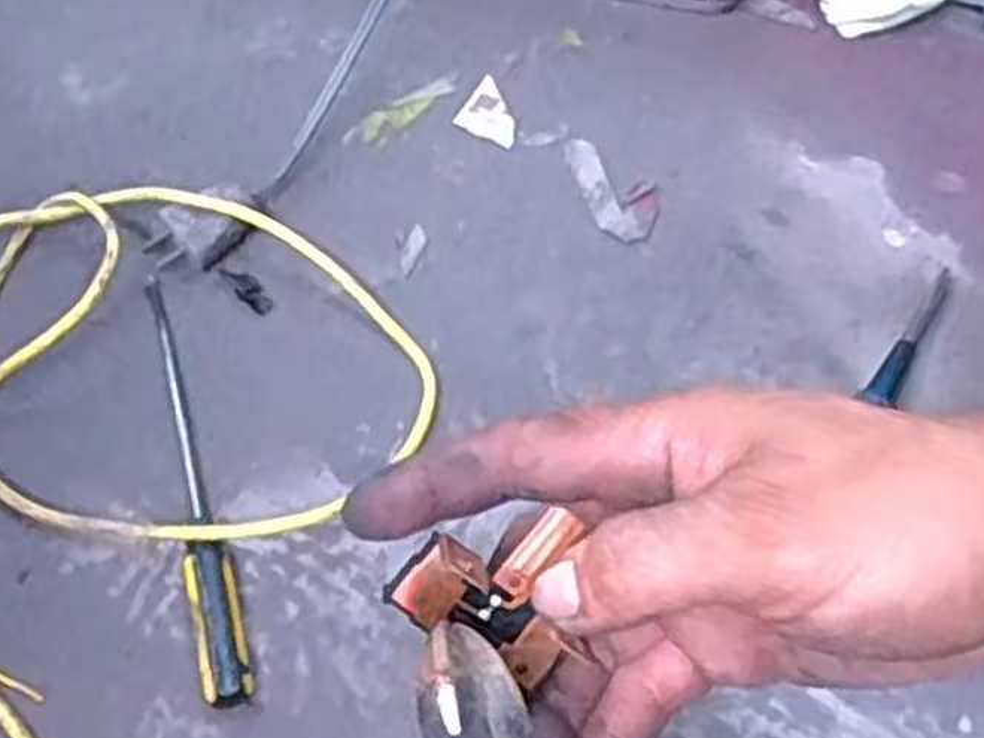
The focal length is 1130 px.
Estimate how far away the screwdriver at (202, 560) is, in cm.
50.0
